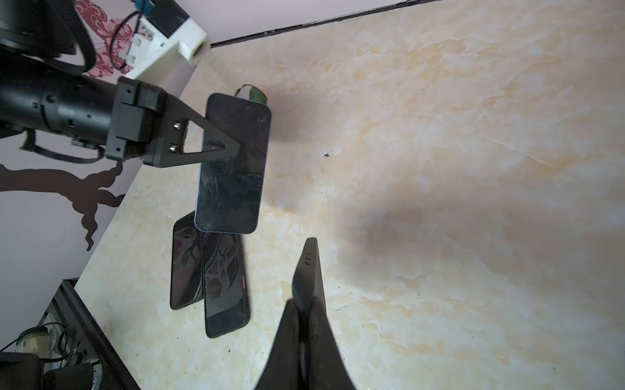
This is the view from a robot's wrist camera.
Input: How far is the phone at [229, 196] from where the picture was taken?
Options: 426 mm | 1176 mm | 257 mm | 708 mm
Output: 257 mm
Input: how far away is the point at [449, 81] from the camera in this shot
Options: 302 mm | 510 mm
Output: 302 mm
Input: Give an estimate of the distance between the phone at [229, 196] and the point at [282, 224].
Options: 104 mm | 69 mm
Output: 104 mm
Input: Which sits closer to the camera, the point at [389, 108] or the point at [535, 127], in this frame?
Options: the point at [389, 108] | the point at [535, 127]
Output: the point at [535, 127]
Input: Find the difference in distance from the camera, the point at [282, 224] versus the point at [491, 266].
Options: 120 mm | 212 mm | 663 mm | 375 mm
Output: 120 mm
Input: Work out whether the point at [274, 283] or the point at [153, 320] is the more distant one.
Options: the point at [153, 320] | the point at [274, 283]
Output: the point at [153, 320]
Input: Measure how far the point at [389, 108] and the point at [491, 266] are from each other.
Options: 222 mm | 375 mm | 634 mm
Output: 222 mm
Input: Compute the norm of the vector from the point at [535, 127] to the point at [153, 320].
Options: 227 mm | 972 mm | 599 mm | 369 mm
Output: 599 mm
